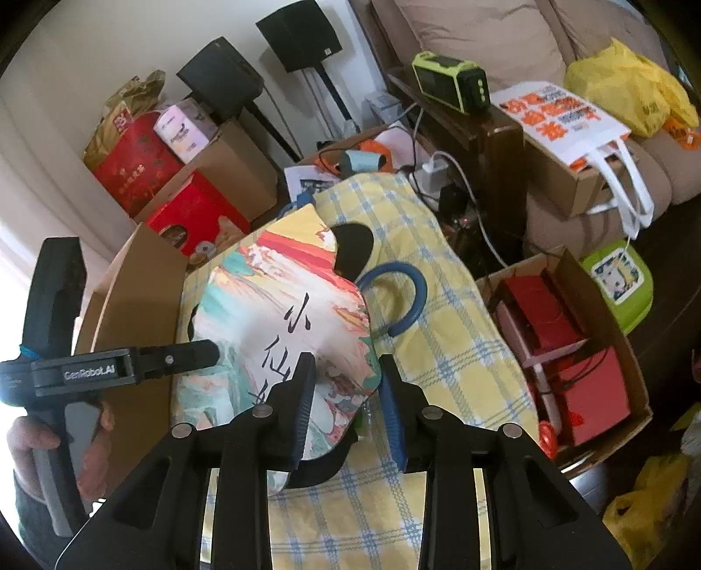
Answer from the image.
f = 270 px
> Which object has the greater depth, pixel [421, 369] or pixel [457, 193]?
Pixel [457, 193]
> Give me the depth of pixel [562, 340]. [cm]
31.3 cm
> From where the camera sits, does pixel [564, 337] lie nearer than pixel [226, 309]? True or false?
False
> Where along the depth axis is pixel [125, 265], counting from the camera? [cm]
27.5 cm
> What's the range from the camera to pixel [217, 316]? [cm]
18.3 cm
